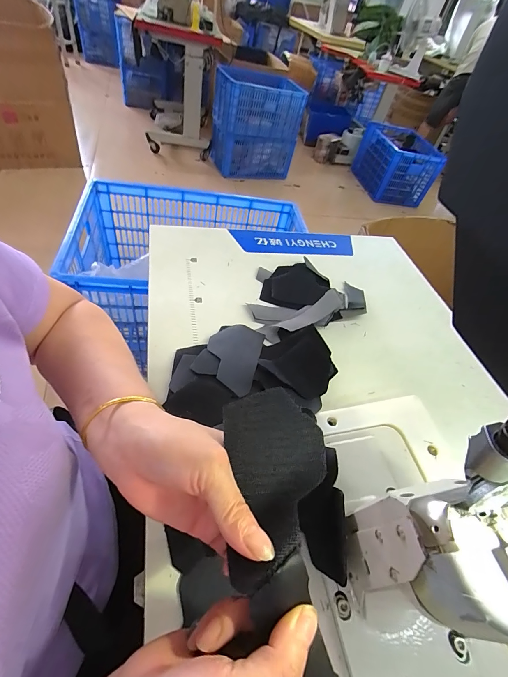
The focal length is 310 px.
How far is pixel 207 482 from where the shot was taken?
0.179 m

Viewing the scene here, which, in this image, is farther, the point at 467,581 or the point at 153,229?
the point at 153,229

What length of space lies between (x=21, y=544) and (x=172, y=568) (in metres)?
0.153

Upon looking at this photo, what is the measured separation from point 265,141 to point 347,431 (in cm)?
243.0

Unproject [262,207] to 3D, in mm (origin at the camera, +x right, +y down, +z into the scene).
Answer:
(27, -447, 1064)

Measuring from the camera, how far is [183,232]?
590 mm

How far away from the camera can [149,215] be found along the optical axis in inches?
40.33

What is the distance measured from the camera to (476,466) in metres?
0.152

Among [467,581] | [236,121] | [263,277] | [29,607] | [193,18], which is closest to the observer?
[467,581]

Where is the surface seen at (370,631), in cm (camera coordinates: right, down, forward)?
(9.6, 24.1, 25.7)

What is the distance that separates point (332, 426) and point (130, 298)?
582 millimetres

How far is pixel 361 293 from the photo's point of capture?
57.4 centimetres

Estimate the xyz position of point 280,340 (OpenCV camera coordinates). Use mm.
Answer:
(38, 3, 454)

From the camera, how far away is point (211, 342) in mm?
423

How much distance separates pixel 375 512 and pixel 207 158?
2709mm

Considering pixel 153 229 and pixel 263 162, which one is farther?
pixel 263 162

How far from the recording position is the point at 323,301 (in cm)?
49.9

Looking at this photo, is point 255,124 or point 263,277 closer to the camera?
point 263,277

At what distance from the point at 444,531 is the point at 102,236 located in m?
1.160

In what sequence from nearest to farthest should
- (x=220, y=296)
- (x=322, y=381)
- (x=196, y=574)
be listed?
(x=196, y=574) < (x=322, y=381) < (x=220, y=296)

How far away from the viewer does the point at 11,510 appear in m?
0.163

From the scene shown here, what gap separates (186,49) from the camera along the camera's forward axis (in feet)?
6.639

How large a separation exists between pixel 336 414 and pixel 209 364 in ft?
0.557
